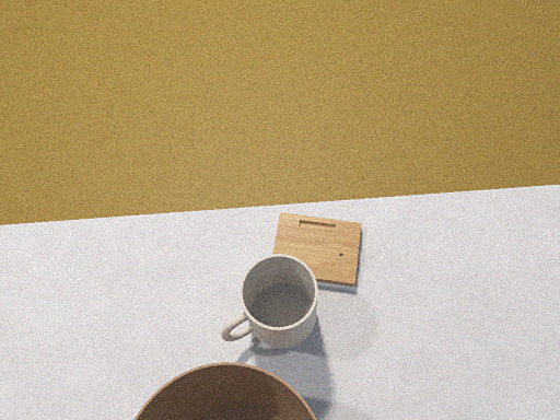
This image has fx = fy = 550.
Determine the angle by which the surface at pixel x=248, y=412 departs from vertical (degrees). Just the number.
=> 90
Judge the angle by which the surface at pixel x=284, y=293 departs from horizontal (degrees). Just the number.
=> 0
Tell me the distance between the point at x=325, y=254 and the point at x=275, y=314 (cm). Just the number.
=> 10.2
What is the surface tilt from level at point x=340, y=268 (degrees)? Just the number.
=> 0
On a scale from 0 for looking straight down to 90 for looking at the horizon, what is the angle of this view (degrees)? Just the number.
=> 24
